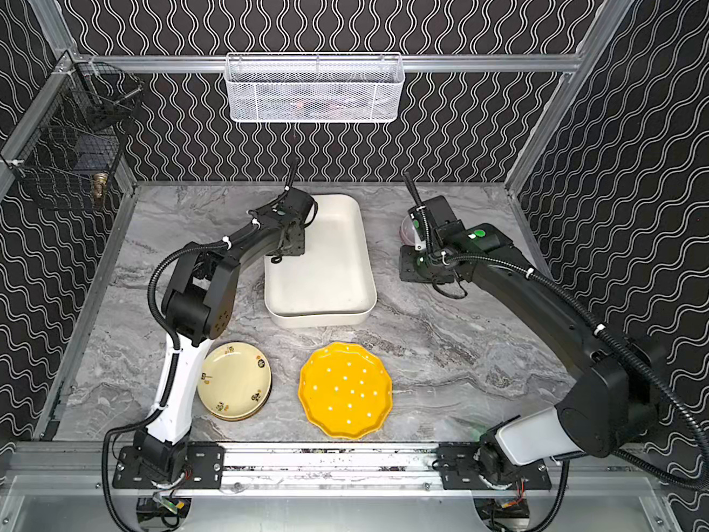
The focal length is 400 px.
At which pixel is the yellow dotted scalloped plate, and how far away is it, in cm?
(349, 376), 85.9 cm
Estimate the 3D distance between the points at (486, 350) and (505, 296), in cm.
43.8
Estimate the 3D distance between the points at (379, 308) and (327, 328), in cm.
13.7
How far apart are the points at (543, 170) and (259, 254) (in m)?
0.88
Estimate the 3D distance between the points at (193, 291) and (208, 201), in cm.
61.3
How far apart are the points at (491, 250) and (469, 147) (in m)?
0.69
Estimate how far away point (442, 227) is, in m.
0.64
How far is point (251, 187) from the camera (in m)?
1.22
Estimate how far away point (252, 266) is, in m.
1.05
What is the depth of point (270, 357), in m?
0.90
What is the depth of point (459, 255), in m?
0.58
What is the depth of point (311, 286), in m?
1.00
